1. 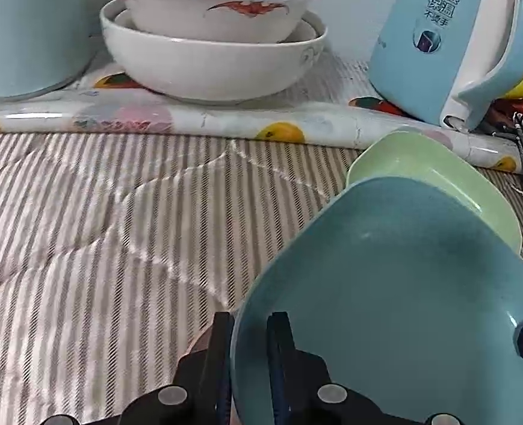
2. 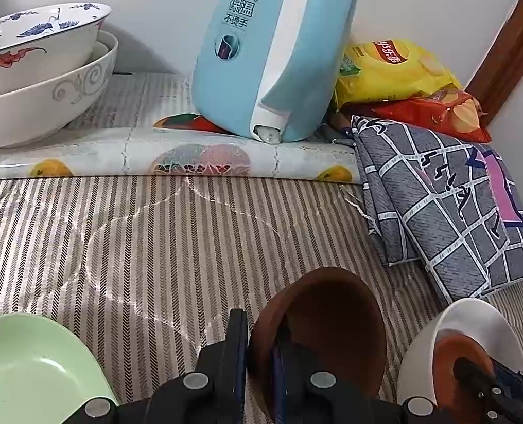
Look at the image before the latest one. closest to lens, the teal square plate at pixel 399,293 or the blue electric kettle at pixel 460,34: the teal square plate
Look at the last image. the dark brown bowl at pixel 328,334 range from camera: 13.4 cm
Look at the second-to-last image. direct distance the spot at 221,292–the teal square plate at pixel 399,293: 9.9 cm
